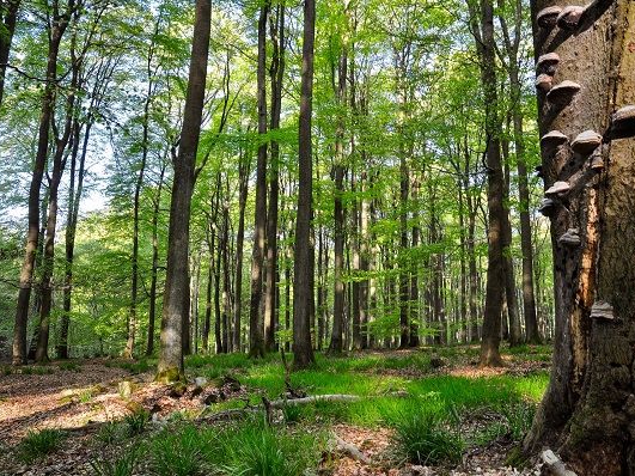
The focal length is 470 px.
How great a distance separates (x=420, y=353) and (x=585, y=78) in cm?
1410

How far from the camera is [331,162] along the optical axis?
67.4 feet

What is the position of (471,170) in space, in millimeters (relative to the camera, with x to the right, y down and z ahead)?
(7402, -3245, 22498)

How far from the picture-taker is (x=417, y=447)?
10.8ft

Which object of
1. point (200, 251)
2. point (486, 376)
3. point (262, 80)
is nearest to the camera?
point (486, 376)

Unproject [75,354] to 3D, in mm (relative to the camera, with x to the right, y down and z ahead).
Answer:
(-20263, 9776, 38842)

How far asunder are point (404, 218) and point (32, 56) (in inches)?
642

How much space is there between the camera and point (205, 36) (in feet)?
30.4

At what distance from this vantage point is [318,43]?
61.5 ft

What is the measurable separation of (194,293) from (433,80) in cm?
3275

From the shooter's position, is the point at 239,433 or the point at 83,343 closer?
the point at 239,433

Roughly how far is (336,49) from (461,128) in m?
7.20

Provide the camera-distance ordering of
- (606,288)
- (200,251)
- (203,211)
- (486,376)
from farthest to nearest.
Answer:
(200,251) > (203,211) > (486,376) > (606,288)

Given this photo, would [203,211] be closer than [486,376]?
No

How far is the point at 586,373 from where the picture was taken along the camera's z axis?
2.36 meters

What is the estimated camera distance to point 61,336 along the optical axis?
2027 centimetres

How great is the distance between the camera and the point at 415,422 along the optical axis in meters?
3.37

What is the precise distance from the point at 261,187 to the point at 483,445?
1288 centimetres

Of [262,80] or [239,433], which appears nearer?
[239,433]

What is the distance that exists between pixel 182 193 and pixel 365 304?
1876cm

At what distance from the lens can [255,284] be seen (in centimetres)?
1589

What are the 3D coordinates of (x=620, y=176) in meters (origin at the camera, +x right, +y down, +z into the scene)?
(1.44, -0.29, 2.25)

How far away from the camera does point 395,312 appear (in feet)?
66.2
